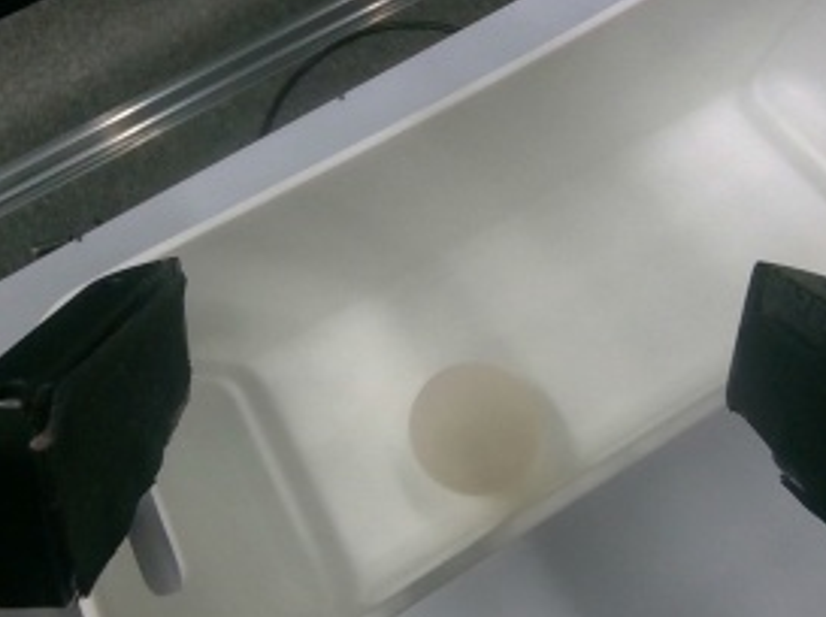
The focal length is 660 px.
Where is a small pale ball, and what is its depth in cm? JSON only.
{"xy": [473, 427], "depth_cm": 22.8}
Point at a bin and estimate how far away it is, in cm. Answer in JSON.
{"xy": [664, 201], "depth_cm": 24.8}
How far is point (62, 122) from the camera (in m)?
1.175
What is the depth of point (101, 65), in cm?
120.4
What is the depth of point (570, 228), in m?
0.249
